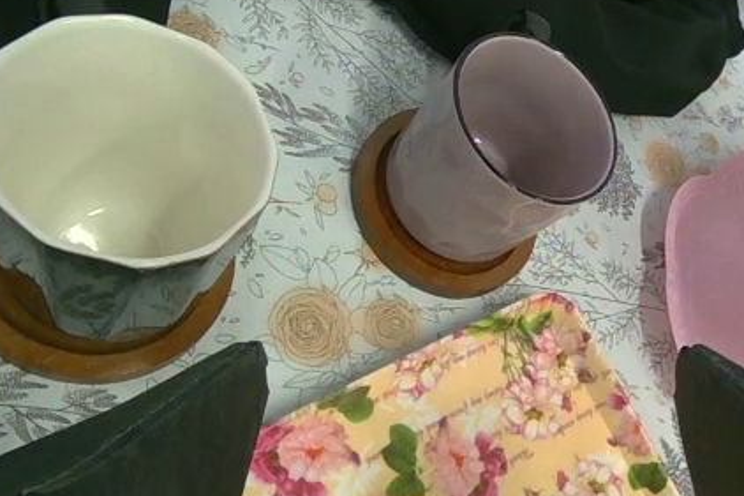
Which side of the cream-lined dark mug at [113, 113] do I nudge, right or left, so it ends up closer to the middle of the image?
left
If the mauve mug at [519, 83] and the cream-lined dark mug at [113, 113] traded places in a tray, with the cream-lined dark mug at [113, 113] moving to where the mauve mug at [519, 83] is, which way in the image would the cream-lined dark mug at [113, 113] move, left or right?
right
